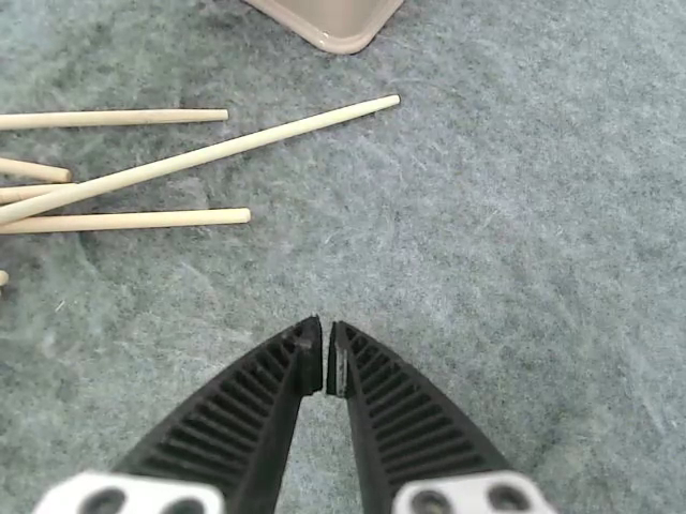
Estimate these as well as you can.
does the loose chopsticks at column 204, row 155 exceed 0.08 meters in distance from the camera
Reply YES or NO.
YES
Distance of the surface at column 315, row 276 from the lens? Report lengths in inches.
around 7.5 inches
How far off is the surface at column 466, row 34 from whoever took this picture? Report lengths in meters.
around 0.238 meters
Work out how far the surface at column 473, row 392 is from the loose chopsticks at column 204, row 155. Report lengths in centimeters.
around 13.9 centimeters
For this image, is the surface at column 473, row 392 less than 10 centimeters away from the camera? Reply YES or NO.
NO
